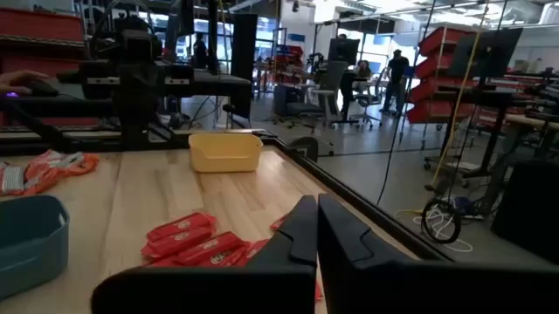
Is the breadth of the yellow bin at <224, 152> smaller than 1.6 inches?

no

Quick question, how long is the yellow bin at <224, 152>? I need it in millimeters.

Based on the photo, the length of the yellow bin at <224, 152> is estimated at 138 millimeters.

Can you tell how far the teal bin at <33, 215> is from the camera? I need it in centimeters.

The z-distance from the camera to the teal bin at <33, 215> is 33.4 centimeters.

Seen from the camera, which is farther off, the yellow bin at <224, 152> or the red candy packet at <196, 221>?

Ranking the yellow bin at <224, 152> and the red candy packet at <196, 221> by depth, the farther comes out as the yellow bin.

